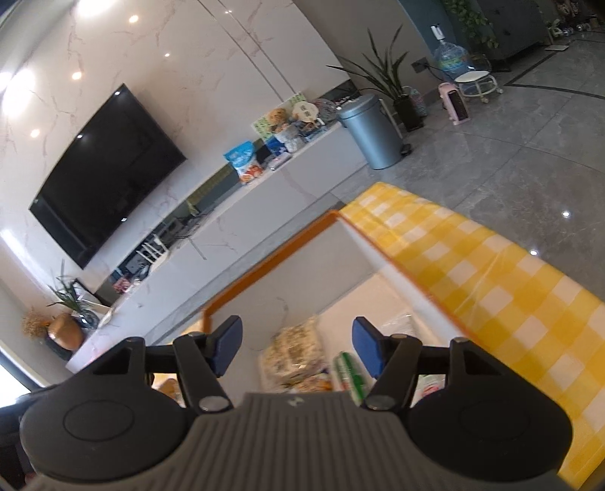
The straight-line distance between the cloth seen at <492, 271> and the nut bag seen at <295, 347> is 24.6 centimeters.
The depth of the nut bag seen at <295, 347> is 32.9 centimeters.
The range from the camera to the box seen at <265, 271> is 33.8 centimeters.
